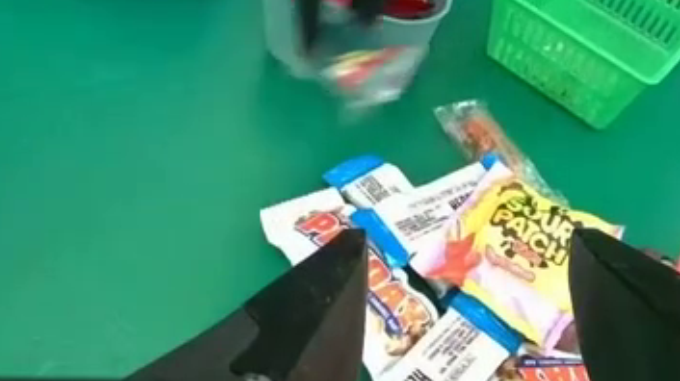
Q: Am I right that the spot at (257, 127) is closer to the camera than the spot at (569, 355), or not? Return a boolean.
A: false
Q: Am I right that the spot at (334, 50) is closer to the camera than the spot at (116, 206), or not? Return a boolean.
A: true
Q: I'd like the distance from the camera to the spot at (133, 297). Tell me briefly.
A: Estimated at 26.2 cm.
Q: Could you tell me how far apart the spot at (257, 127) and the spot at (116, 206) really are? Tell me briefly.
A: About 8.0 cm apart.
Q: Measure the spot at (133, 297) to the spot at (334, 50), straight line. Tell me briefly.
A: Just about 12.8 cm.
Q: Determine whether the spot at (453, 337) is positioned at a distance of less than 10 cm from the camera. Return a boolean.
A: false
